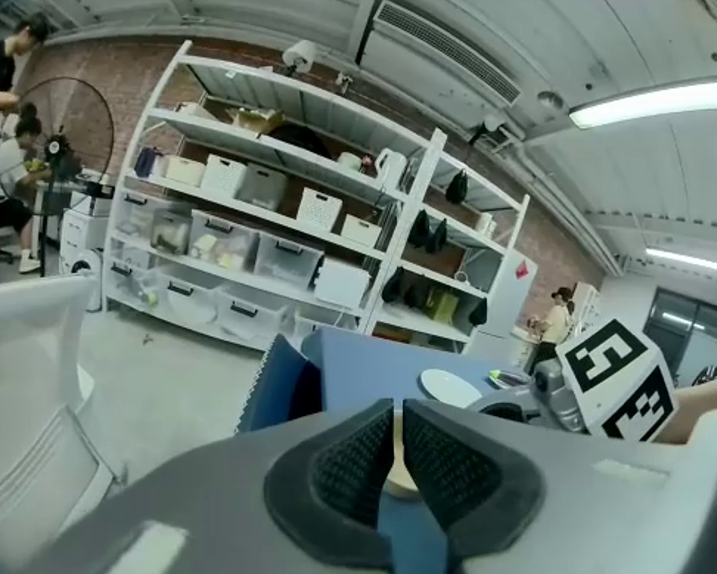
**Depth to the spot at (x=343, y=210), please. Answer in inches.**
The camera is 75.7 in from the spot at (x=343, y=210).

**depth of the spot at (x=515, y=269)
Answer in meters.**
Maybe 1.708 m.

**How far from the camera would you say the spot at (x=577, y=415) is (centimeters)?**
About 9.3 cm.

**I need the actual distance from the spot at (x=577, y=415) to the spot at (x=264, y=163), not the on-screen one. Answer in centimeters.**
About 211.7 cm apart.

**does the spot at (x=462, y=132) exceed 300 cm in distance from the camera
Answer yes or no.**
No.

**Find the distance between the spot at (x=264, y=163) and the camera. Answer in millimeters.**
1663 mm from the camera.

